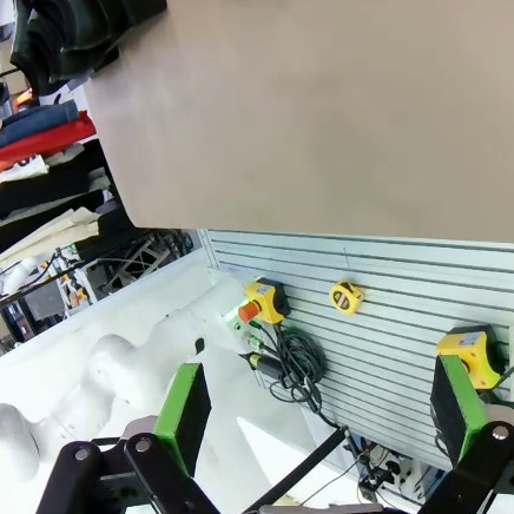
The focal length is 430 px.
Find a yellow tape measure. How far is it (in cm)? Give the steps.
Location: (346, 296)
Edges: (330, 290), (359, 304)
Apparent size = sqrt((359 - 330)^2 + (304 - 290)^2) = 32 px
Physical size ≈ 6.0 cm
Distance = focal length * physical size / apparent size = 430 * 6.0 / 32 = 80.6 cm
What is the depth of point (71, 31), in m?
0.490
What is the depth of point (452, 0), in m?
0.293
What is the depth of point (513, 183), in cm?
33.2
